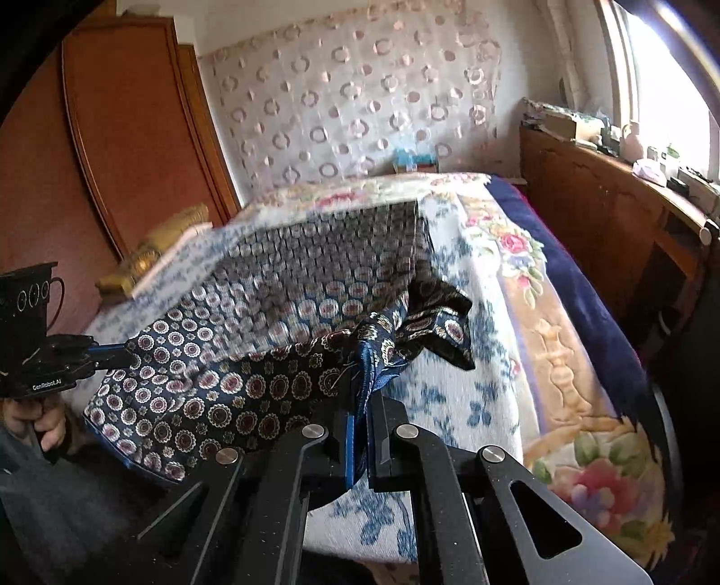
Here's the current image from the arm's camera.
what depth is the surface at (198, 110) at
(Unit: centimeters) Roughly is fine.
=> 102
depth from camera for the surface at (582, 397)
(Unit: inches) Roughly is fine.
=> 16
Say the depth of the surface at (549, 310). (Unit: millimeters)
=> 582
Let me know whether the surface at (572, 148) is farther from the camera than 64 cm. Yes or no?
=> Yes.
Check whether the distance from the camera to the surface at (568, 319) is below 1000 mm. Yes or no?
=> Yes.
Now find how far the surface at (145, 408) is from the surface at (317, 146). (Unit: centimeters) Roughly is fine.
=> 213
